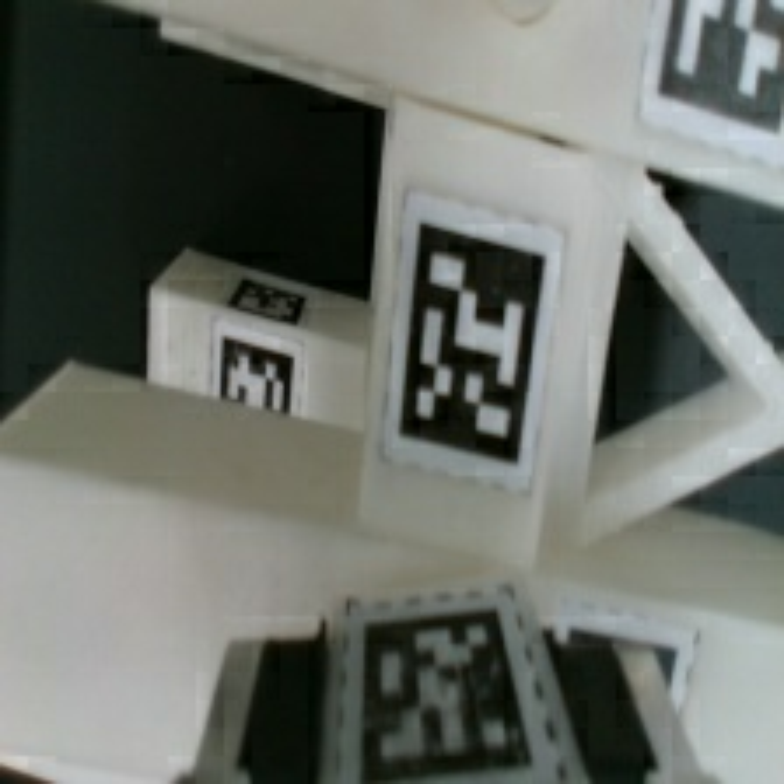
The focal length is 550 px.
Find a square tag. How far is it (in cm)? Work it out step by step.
Position in the image: (477, 288)
Edge pixels: (392, 331), (545, 351)
Size in pixels = sqrt((545 - 392)^2 + (351 - 331)^2) = 154 px
True size: about 2.4 cm
Distance = focal length * true size / size in pixels = 550 * 2.4 / 154 = 8.6 cm
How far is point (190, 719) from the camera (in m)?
0.092
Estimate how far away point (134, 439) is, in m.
0.096
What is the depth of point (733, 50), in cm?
8.1
